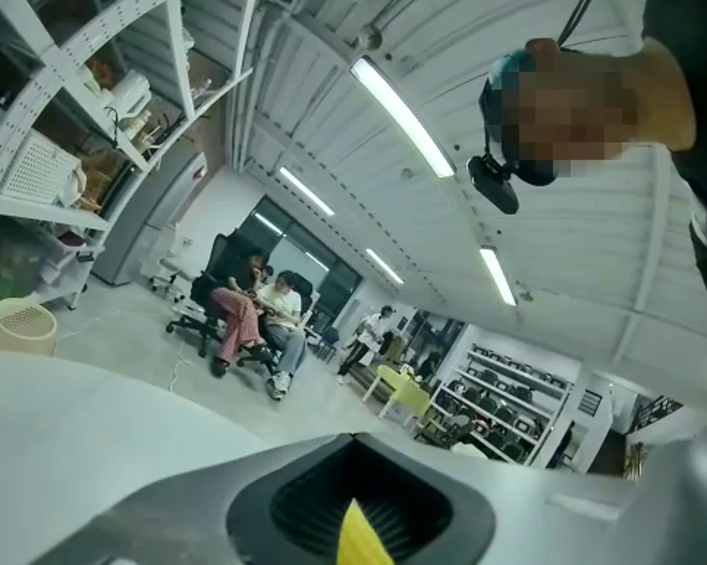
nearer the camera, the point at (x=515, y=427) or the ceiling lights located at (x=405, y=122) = ceiling lights located at (x=405, y=122)
